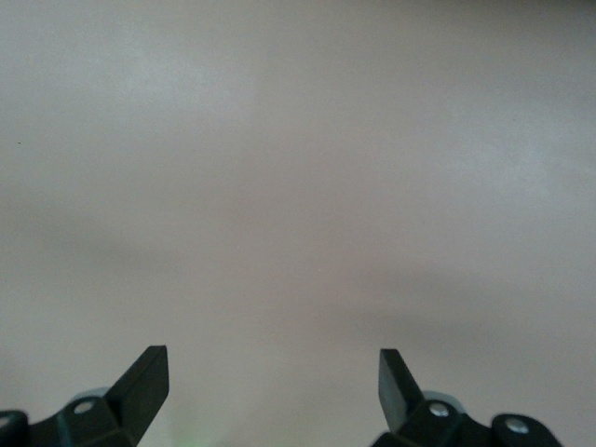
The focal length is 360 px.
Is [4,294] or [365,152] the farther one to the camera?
[4,294]

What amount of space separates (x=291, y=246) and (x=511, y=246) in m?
0.340

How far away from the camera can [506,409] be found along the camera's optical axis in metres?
0.598

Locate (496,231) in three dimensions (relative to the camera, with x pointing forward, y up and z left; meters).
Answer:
(0.550, -0.010, -0.302)

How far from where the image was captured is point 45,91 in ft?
1.750

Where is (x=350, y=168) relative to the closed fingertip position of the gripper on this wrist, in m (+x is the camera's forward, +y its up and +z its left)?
(0.377, 0.145, -0.086)

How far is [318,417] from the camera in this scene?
24.21 inches

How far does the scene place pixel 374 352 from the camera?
0.590m

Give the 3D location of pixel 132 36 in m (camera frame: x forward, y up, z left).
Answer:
(0.516, 0.272, 0.242)

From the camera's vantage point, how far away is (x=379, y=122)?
1.733ft

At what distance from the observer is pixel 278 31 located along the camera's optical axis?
0.509 meters

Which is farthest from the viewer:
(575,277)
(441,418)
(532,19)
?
(575,277)

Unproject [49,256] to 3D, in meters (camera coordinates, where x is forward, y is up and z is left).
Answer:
(0.578, -0.051, 0.406)

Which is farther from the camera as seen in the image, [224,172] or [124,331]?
[124,331]

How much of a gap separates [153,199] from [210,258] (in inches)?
5.01

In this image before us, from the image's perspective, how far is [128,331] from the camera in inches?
23.52

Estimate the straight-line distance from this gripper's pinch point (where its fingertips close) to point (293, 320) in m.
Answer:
0.432

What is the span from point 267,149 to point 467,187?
0.305 m

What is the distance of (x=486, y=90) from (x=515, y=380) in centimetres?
46.6

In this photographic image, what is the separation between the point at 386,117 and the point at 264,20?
223 millimetres

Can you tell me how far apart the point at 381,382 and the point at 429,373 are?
51.8cm

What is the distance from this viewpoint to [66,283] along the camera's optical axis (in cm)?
58.5

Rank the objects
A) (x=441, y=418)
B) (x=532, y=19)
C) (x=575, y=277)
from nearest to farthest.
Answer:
1. (x=441, y=418)
2. (x=532, y=19)
3. (x=575, y=277)

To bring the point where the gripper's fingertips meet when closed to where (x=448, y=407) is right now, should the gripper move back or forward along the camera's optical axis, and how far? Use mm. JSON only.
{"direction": "back", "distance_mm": 60}

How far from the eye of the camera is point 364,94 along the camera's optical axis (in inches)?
20.54

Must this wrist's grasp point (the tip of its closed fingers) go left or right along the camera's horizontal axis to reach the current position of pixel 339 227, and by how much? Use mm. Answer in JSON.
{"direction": "right", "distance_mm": 71}

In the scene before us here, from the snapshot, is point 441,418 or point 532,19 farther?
point 532,19
